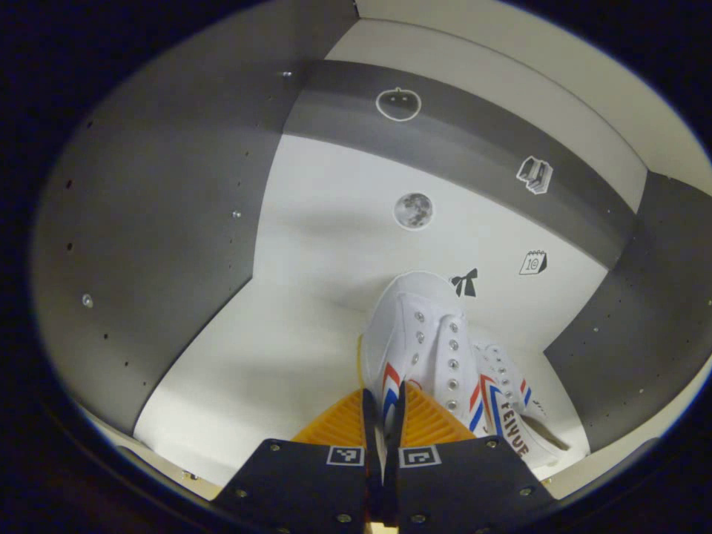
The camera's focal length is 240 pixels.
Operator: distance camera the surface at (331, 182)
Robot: 16.4 centimetres
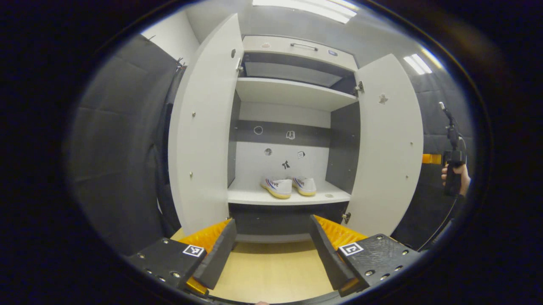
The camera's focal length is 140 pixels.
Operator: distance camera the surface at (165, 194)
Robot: 81.7 centimetres
